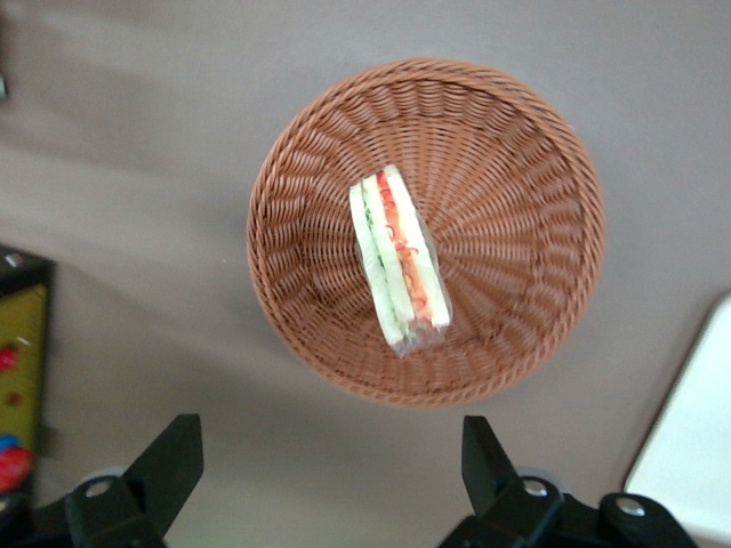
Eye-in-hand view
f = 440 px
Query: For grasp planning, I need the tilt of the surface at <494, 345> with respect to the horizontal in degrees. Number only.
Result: 55
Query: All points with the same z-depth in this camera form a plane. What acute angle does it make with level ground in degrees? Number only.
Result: 16
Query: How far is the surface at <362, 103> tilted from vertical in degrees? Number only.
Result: 30
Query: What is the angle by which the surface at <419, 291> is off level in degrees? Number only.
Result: 38
